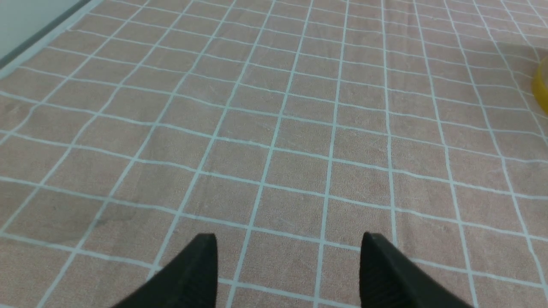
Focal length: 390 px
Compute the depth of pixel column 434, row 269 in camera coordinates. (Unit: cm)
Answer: approximately 24.3 cm
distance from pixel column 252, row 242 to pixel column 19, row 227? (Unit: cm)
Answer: approximately 13.8 cm
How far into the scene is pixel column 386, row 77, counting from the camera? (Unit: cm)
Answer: approximately 39.8 cm
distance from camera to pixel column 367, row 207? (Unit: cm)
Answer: approximately 27.2 cm
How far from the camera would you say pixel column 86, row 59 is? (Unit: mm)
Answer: approximately 360 mm
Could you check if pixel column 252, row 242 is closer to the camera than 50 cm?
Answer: yes
